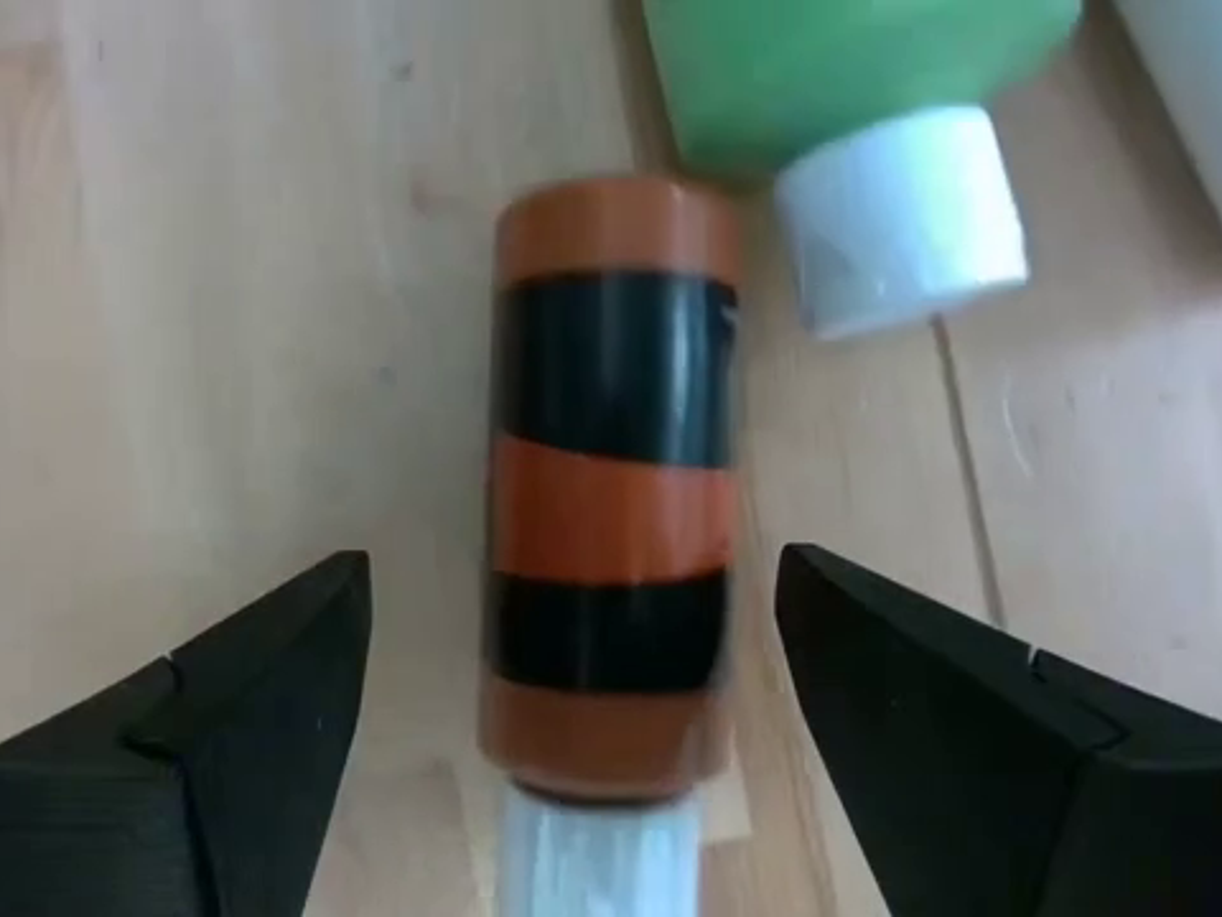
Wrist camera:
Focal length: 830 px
width of the small brown-and-black tube?

0.031 metres

Need the small brown-and-black tube's length.

0.077 metres

how far away is the green paint bottle from the camera in this shot

0.098 metres

The small brown-and-black tube @ (x=617, y=245) to the green paint bottle @ (x=828, y=90), how far?

0.030 metres

